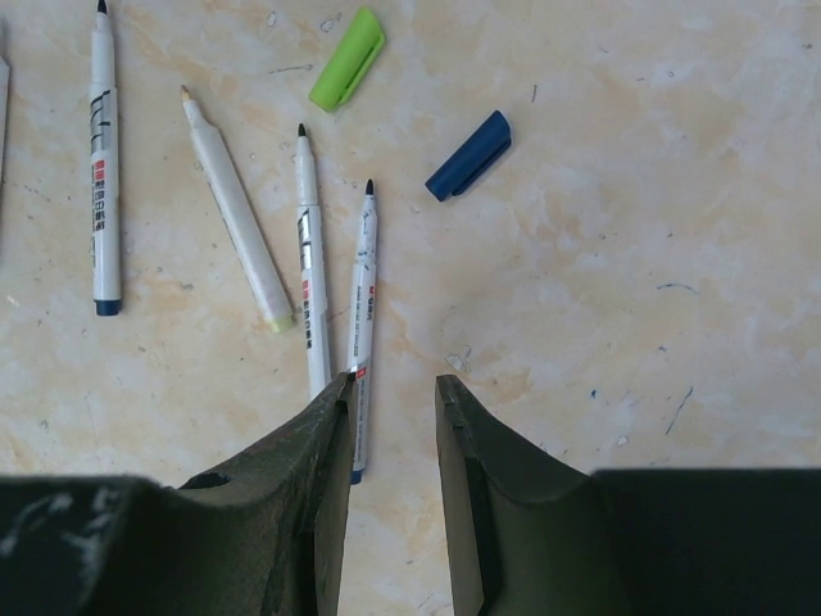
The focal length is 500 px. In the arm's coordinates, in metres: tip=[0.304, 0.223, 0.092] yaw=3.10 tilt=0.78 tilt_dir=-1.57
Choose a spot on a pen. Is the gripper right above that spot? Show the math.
Pen: at (209, 146)
Going straight down, the gripper lands at: (407, 340)
Offset right in the image ≈ -0.084 m
Offset up in the image ≈ 0.084 m
Image right, in the arm's axes = (cos(yaw), sin(yaw)) = (cos(3.10), sin(3.10)) = (-0.999, 0.042)
Image up, in the arm's axes = (-sin(yaw), cos(yaw)) = (-0.042, -0.999)
Move = offset right × image right + offset up × image up = -0.084 × (-0.999, 0.042) + 0.084 × (-0.042, -0.999) = (0.080, -0.087) m
New position = tip + move = (0.304, 0.223) + (0.080, -0.087) = (0.384, 0.136) m
Length of the move = √(0.080² + (-0.087)²) = 0.118 m
Lined up (within 0.02 m)? 0.118 ≥ 0.02, so no
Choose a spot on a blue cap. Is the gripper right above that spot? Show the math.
Blue cap: at (489, 141)
Going straight down, the gripper lands at: (407, 340)
Offset right in the image ≈ 0.034 m
Offset up in the image ≈ 0.084 m
Image right, in the arm's axes = (cos(yaw), sin(yaw)) = (cos(3.10), sin(3.10)) = (-0.999, 0.042)
Image up, in the arm's axes = (-sin(yaw), cos(yaw)) = (-0.042, -0.999)
Move = offset right × image right + offset up × image up = 0.034 × (-0.999, 0.042) + 0.084 × (-0.042, -0.999) = (-0.037, -0.082) m
New position = tip + move = (0.304, 0.223) + (-0.037, -0.082) = (0.267, 0.141) m
Length of the move = √((-0.037)² + (-0.082)²) = 0.090 m
Lined up (within 0.02 m)? 0.090 ≥ 0.02, so no
